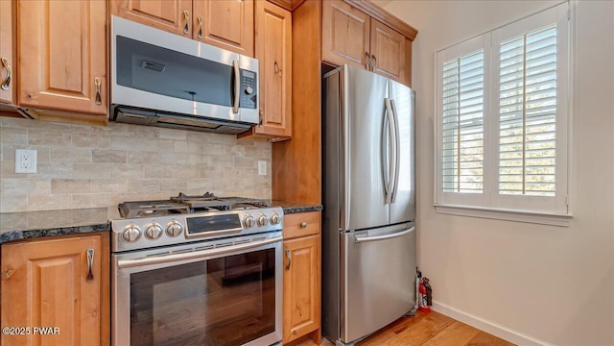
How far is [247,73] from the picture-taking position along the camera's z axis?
183cm

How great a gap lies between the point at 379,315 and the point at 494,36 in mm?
2145

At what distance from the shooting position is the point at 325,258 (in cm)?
198

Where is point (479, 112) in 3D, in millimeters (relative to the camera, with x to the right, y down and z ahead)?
(1275, -444, 2098)

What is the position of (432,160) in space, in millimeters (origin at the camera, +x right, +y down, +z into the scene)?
(1056, -101, 2389)

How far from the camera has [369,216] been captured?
6.38ft

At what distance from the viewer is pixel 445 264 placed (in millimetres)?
2320

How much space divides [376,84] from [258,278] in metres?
1.48

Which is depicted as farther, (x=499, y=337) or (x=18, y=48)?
(x=499, y=337)

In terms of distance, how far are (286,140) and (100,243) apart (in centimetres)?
136

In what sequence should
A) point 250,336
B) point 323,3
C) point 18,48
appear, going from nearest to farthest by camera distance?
point 18,48 < point 250,336 < point 323,3

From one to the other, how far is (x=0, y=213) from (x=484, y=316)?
303cm

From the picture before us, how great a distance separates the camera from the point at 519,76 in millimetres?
1887

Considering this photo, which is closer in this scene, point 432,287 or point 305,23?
point 305,23

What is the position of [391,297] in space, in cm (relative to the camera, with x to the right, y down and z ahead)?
(62, 91, 208)

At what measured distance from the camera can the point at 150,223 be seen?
4.14ft

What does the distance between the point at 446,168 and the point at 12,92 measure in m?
2.63

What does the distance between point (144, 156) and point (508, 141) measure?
2.43m

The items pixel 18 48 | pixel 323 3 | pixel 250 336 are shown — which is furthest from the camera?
pixel 323 3

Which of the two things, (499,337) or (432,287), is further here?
(432,287)

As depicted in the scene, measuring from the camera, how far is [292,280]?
179 centimetres

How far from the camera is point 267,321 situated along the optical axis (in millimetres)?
1663

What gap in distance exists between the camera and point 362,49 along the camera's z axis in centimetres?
218
